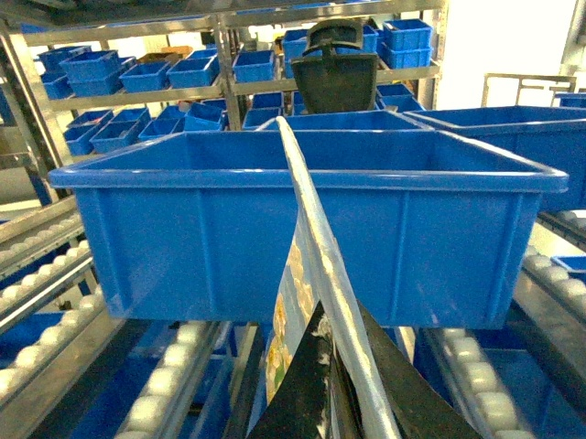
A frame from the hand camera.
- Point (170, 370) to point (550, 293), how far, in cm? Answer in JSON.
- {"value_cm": 48}
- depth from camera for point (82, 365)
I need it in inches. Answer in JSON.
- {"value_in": 14}
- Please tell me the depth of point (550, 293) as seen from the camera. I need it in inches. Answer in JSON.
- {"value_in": 19}
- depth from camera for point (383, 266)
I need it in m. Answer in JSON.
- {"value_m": 0.34}
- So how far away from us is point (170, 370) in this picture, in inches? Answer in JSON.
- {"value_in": 15}
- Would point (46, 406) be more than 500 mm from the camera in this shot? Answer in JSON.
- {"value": false}
